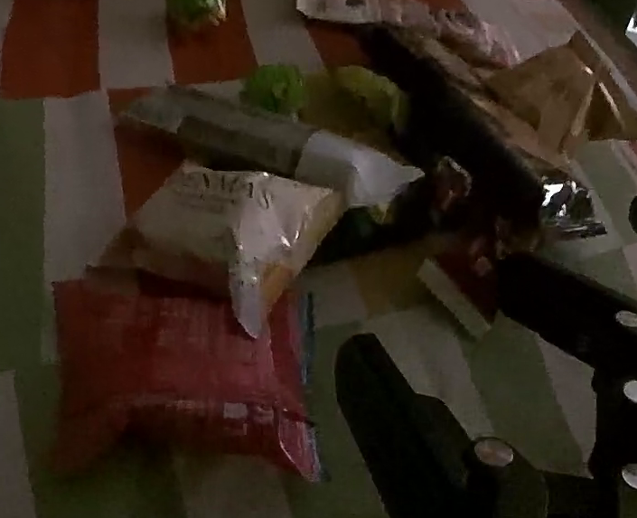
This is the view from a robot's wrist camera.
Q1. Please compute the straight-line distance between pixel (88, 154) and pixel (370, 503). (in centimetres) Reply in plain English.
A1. The actual distance between pixel (88, 154) and pixel (370, 503) is close to 14.9cm.

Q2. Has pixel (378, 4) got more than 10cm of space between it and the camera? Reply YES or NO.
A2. YES.

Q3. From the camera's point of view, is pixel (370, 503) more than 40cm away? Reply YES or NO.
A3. NO.

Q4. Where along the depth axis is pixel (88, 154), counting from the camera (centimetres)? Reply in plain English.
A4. The camera is separated from pixel (88, 154) by 18.2cm.

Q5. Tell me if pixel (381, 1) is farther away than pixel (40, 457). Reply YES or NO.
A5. YES.

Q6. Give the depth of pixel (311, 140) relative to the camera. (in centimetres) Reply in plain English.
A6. The camera depth at pixel (311, 140) is 16.9cm.

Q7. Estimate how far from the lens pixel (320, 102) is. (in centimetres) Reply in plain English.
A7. The distance from the camera to pixel (320, 102) is 21.6cm.

